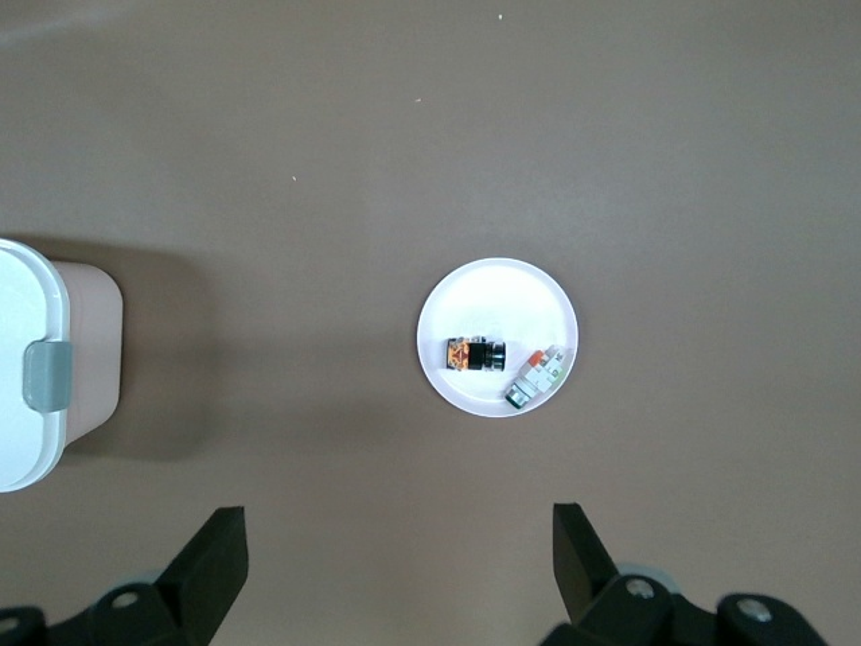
Would the test x < width / 2 evaluate to true for the white lidded box @ (24, 403)?
yes
If a marble started at the white lidded box @ (24, 403) and rolled straight toward the right edge of the photo, would it cross the photo's centre line?
yes
